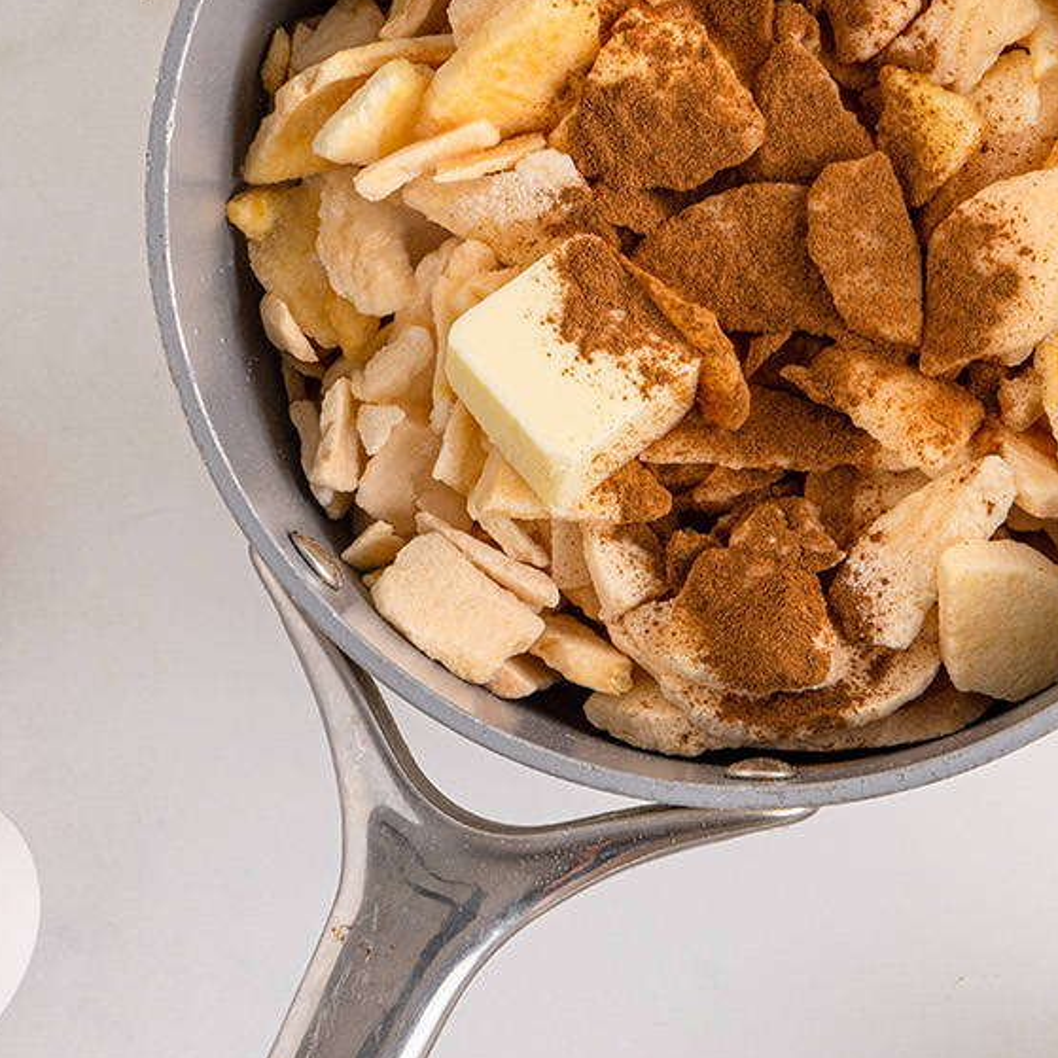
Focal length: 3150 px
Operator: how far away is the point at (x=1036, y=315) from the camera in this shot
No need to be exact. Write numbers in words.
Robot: Fifty-three centimetres.
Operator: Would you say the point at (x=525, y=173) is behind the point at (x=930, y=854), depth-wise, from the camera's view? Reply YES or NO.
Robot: NO.
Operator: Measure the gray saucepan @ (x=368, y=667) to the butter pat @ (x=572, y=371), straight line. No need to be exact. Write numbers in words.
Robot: Six centimetres.
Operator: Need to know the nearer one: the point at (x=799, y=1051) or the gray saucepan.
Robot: The gray saucepan.
